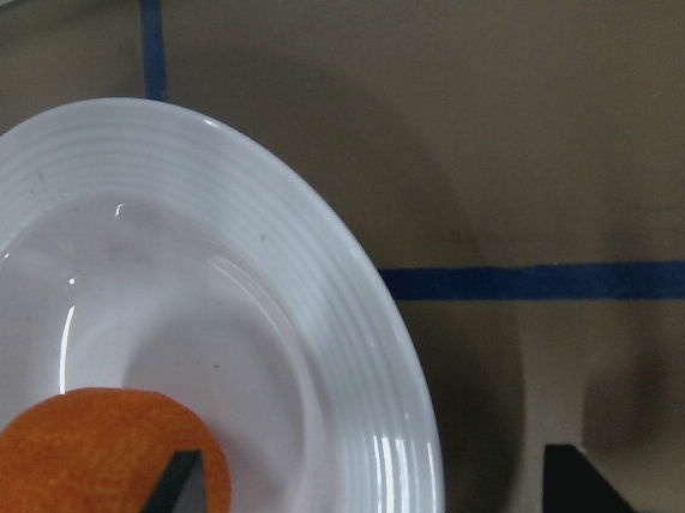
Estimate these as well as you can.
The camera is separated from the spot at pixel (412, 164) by 16.9 cm.
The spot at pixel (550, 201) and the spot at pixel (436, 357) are 5.6 cm apart.
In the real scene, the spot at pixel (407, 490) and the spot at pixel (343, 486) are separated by 2.2 cm, point to point.
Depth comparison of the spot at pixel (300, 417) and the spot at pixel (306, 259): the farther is the spot at pixel (300, 417).
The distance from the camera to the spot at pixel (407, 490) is 14.6 cm.
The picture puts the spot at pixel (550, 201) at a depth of 15.5 cm.
